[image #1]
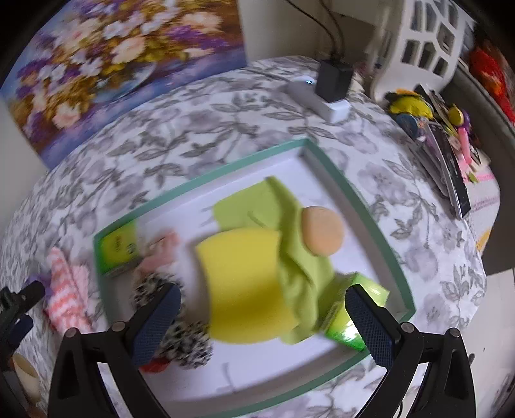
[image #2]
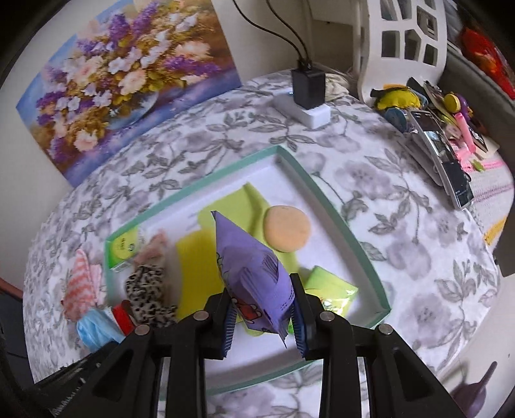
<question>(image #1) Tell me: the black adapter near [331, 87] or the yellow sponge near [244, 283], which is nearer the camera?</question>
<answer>The yellow sponge</answer>
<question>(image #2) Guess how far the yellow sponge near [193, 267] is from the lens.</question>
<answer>About 183 millimetres</answer>
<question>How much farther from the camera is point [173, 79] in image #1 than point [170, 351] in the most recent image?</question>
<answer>252 millimetres</answer>
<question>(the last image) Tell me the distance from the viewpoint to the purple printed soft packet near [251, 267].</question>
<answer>About 85 millimetres</answer>
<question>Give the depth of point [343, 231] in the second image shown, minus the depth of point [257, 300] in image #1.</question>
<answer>36 millimetres</answer>
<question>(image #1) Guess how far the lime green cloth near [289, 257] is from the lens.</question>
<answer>About 179 millimetres</answer>
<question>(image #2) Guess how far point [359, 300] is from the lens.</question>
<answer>About 169 millimetres</answer>
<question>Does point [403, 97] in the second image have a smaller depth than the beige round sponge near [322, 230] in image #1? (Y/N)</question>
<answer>N</answer>
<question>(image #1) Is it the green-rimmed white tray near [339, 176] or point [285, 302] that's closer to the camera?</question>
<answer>Point [285, 302]</answer>
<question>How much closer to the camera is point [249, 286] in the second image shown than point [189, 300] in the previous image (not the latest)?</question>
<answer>101 millimetres</answer>
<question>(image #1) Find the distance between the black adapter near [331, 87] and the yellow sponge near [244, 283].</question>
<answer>About 284 millimetres</answer>
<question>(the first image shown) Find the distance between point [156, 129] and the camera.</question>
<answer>About 280 millimetres</answer>
